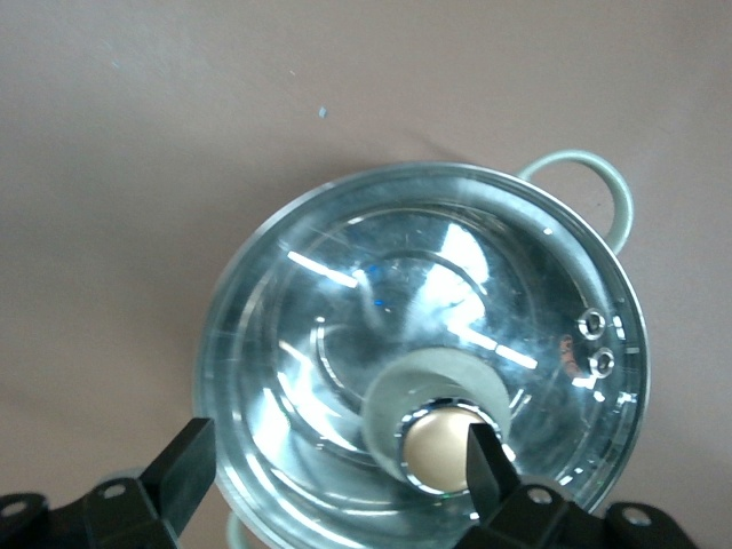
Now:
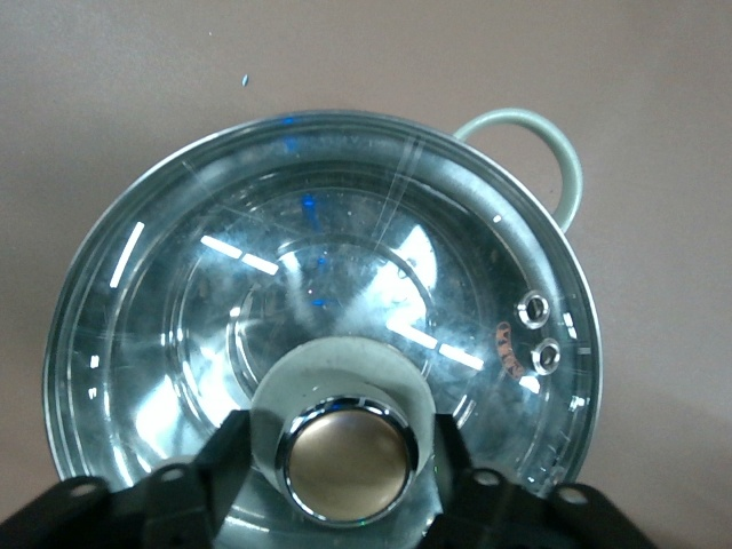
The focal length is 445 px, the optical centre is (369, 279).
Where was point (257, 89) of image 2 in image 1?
[333, 120]
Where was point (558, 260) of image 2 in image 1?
[611, 277]
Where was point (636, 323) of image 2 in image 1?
[679, 324]
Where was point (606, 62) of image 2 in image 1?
[653, 83]
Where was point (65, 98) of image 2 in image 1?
[170, 134]
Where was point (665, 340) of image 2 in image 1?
[707, 340]
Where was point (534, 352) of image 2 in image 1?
[591, 359]
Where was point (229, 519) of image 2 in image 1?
[339, 493]
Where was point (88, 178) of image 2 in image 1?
[189, 202]
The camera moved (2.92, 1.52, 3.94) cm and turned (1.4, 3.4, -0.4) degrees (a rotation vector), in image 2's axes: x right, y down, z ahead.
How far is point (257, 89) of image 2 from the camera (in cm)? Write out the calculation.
Same point in image 1: (333, 120)
Lens distortion: small
With the camera's turn undone = (333, 120) rotated by (-1.4, -3.4, 0.4) degrees = (308, 131)
Disparity in x = 308 - 257 = 51 px
Pixels from centre = 308 - 369 = -61 px
Depth = (focal length * move right - pixels from centre * move ahead) / disparity = (445 * 2.92 - (-61) * 3.94) / 51 = (1299.4 - (-240.34)) / 51 = 1539.74 / 51 = 30.2 cm
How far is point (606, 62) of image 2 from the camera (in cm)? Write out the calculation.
Same point in image 1: (653, 83)
Lens distortion: small
With the camera's turn undone = (653, 83) rotated by (-1.4, -3.4, 0.4) degrees = (616, 104)
Disparity in y = 104 - 62 = 42 px
Pixels from centre = 104 - 279 = -175 px
Depth = (focal length * move down - pixels from centre * move ahead) / disparity = (445 * 1.52 - (-175) * 3.94) / 42 = (676.4 - (-689.5)) / 42 = 1365.9 / 42 = 32.5 cm
